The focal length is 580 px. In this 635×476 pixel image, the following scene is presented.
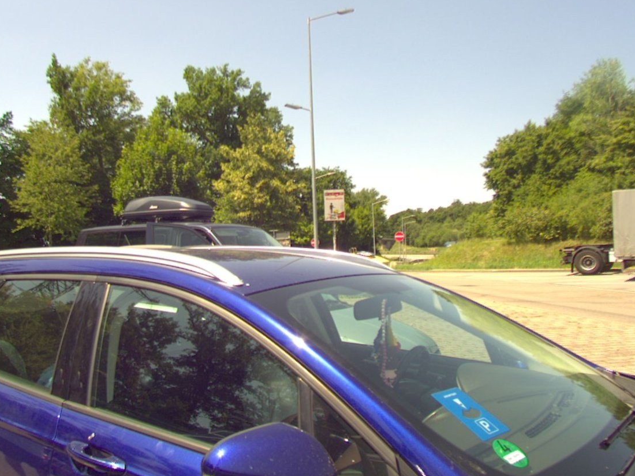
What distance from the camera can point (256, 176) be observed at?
956 inches

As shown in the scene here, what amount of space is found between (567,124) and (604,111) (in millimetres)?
6154

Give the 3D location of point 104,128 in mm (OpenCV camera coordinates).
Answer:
(-18101, -9103, 46882)

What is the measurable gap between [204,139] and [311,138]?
154ft

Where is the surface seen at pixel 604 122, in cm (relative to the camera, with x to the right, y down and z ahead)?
(2096, -837, 4705)

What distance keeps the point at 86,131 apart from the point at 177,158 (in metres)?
15.3

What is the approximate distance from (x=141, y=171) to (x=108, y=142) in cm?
1937

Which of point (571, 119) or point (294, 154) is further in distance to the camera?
point (571, 119)

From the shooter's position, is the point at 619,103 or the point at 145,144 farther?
the point at 619,103

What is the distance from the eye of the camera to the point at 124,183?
1327 inches

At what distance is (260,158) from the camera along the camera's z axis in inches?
953

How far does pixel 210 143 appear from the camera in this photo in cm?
7275

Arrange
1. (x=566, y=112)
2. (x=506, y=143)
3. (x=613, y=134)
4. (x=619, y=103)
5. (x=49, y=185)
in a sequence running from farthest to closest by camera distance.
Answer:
1. (x=566, y=112)
2. (x=506, y=143)
3. (x=619, y=103)
4. (x=613, y=134)
5. (x=49, y=185)

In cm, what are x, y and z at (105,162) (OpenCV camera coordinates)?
(-1731, -600, 4497)

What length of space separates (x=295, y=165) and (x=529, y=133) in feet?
108

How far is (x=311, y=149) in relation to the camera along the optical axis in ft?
90.2

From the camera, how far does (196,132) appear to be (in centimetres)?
7136

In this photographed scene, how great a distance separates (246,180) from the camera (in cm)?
2423

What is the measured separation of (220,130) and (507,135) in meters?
33.1

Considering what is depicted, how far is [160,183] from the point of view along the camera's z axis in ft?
109

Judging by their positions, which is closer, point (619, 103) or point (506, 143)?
point (619, 103)

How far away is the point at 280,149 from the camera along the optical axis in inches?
968

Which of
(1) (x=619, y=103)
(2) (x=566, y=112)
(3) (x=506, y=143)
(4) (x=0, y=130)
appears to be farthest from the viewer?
(2) (x=566, y=112)
